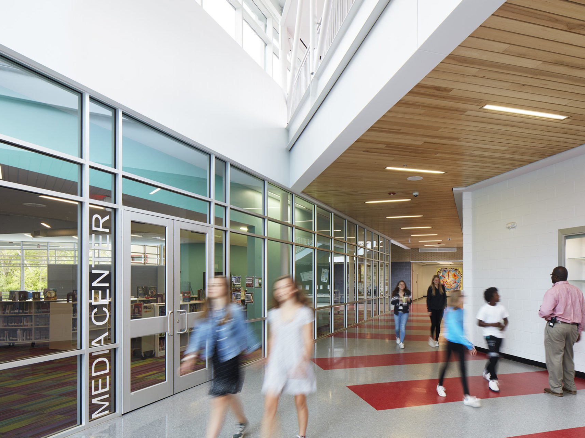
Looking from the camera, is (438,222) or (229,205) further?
(438,222)

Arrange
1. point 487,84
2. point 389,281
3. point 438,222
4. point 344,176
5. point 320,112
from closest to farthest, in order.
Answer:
point 487,84
point 320,112
point 344,176
point 438,222
point 389,281

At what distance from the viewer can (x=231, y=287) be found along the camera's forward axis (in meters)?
7.21

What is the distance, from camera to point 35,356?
392 centimetres

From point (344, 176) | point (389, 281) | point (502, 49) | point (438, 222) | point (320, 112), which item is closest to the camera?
point (502, 49)

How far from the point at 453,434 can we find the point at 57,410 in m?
3.94

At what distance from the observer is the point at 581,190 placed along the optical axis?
657cm

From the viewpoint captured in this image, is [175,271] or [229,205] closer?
[175,271]

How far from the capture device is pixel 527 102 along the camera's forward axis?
4.58 meters

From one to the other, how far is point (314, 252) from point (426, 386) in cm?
545

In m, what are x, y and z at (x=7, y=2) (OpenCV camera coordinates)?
(-2.28, -1.73, 3.60)

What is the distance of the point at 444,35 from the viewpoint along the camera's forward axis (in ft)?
10.6

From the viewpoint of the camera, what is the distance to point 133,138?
5.20 metres

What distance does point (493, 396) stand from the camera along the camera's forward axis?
544 centimetres

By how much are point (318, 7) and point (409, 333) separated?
10.5 m

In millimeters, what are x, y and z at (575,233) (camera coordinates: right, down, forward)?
(4392, 225, 6695)

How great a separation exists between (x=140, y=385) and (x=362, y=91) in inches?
163

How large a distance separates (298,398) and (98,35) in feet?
12.9

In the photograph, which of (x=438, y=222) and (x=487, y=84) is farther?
(x=438, y=222)

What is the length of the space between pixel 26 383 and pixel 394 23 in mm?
5663

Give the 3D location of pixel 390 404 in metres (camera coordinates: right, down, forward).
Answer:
(1.15, 2.17, 5.12)

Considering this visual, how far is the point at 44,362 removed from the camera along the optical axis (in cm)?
410

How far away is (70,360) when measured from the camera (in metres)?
4.43
